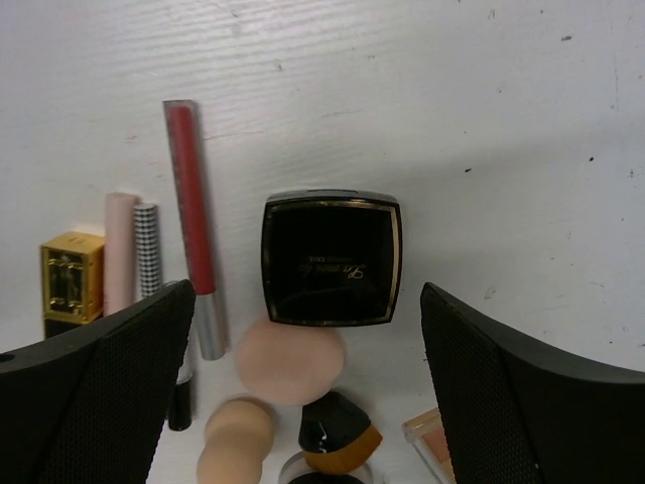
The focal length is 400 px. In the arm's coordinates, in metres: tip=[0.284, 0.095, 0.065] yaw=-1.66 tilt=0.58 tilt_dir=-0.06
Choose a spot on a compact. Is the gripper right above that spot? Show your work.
Compact: pixel (330, 241)
Spot straight below the gripper: (310, 259)
Offset right in the image ≈ 0.009 m
Offset up in the image ≈ 0.009 m
Image right, in the arm's axes = (cos(yaw), sin(yaw)) = (cos(-1.66), sin(-1.66)) = (-0.089, -0.996)
Image up, in the arm's axes = (-sin(yaw), cos(yaw)) = (0.996, -0.089)
Move = offset right · image right + offset up · image up = 0.009 · (-0.089, -0.996) + 0.009 · (0.996, -0.089) = (0.008, -0.010) m
Goal = tip + move = (0.284, 0.095) + (0.008, -0.010) = (0.292, 0.085) m
Distance to move = √(0.008² + (-0.010)²) = 0.013 m
Lined up (within 0.02 m)? 0.013 < 0.02, so yes
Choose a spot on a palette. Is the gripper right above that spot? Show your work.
Palette: pixel (424, 431)
Spot straight below the gripper: (310, 259)
Offset right in the image ≈ 0.067 m
Offset up in the image ≈ -0.114 m
Image right, in the arm's axes = (cos(yaw), sin(yaw)) = (cos(-1.66), sin(-1.66)) = (-0.089, -0.996)
Image up, in the arm's axes = (-sin(yaw), cos(yaw)) = (0.996, -0.089)
Move = offset right · image right + offset up · image up = 0.067 · (-0.089, -0.996) + (-0.114) · (0.996, -0.089) = (-0.120, -0.057) m
Goal = tip + move = (0.284, 0.095) + (-0.120, -0.057) = (0.164, 0.038) m
Distance to move = √((-0.120)² + (-0.057)²) = 0.133 m
Lined up (within 0.02 m)? 0.133 ≥ 0.02, so no
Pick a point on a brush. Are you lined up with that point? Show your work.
Brush: pixel (339, 438)
Spot straight below the gripper: (310, 259)
Offset right in the image ≈ 0.015 m
Offset up in the image ≈ -0.103 m
Image right, in the arm's axes = (cos(yaw), sin(yaw)) = (cos(-1.66), sin(-1.66)) = (-0.089, -0.996)
Image up, in the arm's axes = (-sin(yaw), cos(yaw)) = (0.996, -0.089)
Move = offset right · image right + offset up · image up = 0.015 · (-0.089, -0.996) + (-0.103) · (0.996, -0.089) = (-0.104, -0.006) m
Goal = tip + move = (0.284, 0.095) + (-0.104, -0.006) = (0.180, 0.089) m
Distance to move = √((-0.104)² + (-0.006)²) = 0.104 m
Lined up (within 0.02 m)? 0.104 ≥ 0.02, so no
